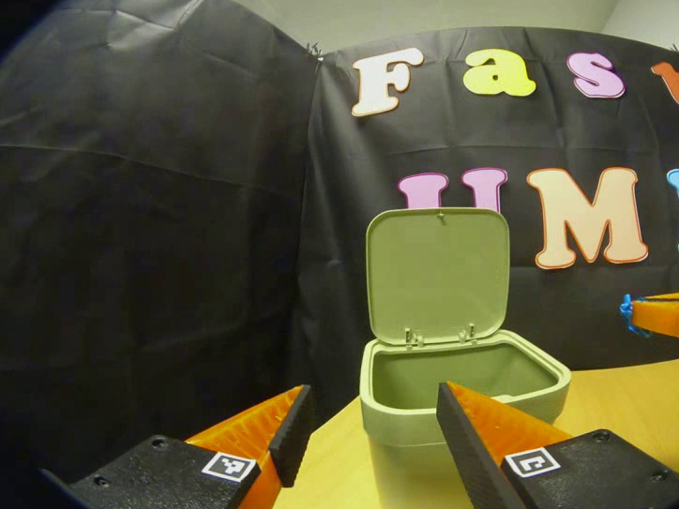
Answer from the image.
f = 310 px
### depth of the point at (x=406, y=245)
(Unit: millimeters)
365 mm

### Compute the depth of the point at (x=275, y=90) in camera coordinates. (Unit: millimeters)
777 mm

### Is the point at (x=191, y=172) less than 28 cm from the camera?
no

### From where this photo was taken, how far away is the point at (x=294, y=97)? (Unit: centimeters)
87.0 cm

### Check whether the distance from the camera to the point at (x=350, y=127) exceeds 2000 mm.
no

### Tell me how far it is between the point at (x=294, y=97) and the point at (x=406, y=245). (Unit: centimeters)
81.6 cm

